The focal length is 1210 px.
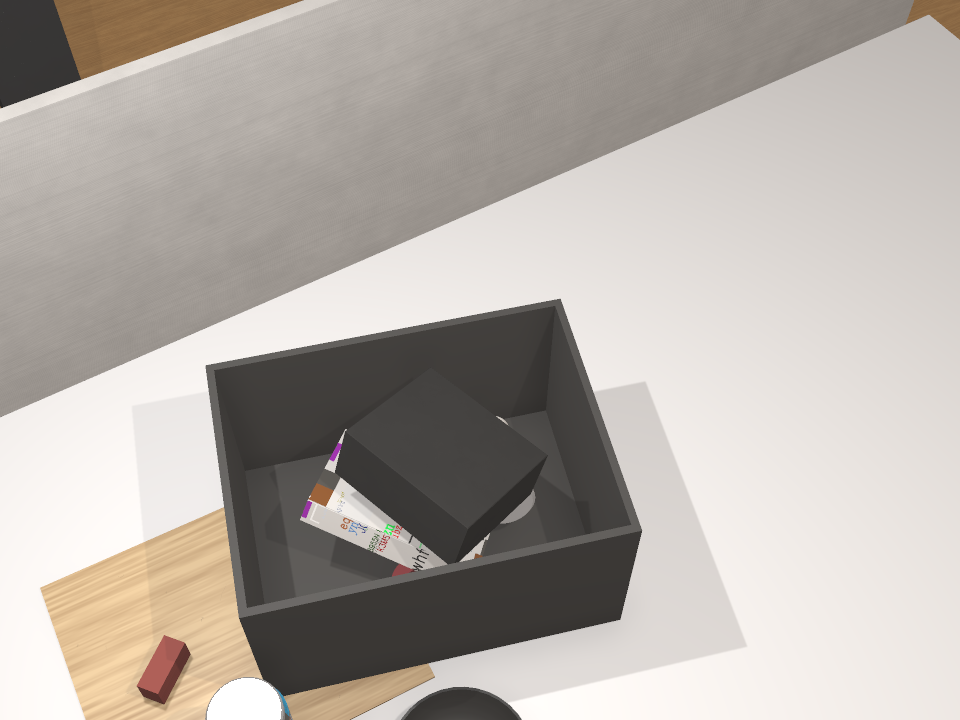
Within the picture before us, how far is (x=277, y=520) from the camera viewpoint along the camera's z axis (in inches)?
57.11

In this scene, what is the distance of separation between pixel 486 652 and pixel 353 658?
0.159 meters

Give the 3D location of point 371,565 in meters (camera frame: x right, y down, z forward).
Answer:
(-0.127, 0.240, 1.417)

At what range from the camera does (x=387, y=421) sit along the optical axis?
1.285 meters

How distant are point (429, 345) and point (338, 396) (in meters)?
0.128

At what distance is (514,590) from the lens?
124.7 centimetres

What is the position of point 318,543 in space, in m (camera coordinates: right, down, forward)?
(-0.191, 0.217, 1.433)

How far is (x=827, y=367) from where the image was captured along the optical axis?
1.589 m

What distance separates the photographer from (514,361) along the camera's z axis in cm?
143.6

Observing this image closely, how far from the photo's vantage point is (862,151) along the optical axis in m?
1.817

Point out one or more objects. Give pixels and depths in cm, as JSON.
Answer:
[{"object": "box", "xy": [439, 465], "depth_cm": 126.1}]

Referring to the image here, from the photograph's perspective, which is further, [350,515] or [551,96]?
[551,96]

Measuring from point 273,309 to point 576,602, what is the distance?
1.982ft

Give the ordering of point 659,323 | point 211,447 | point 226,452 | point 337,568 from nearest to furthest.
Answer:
point 226,452
point 337,568
point 211,447
point 659,323

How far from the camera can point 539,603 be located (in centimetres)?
129.0

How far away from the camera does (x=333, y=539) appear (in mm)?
1436

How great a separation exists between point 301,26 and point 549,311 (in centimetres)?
43.4

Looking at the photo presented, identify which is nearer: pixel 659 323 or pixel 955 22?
pixel 659 323
